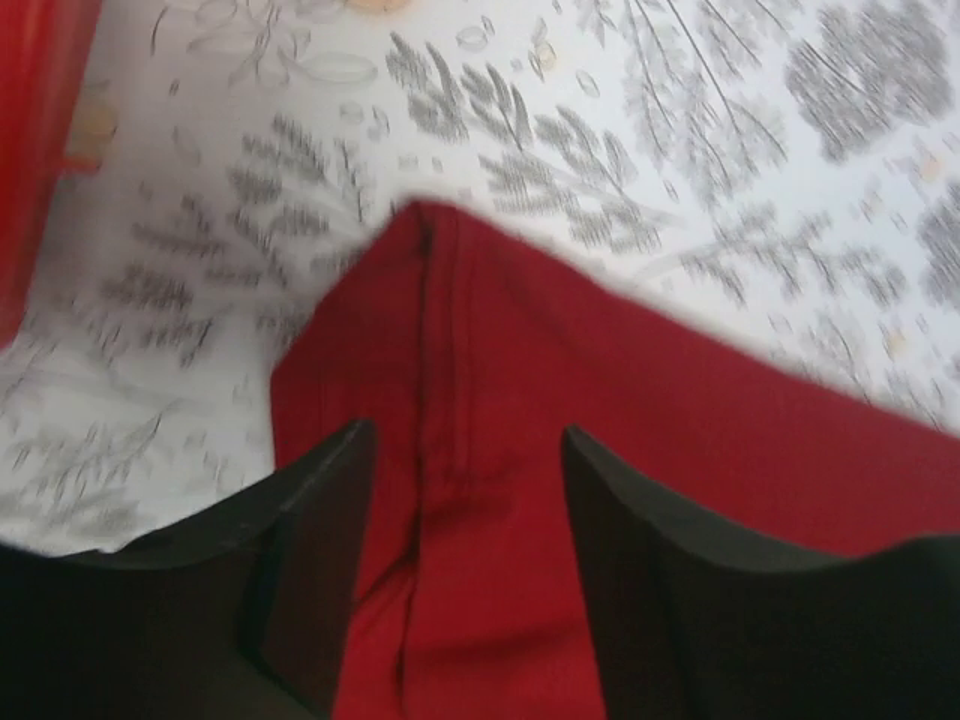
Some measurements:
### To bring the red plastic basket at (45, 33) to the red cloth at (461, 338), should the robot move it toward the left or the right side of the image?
right

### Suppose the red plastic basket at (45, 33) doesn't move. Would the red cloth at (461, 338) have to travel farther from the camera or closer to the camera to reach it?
closer

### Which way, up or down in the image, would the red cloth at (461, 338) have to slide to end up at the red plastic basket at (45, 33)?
up

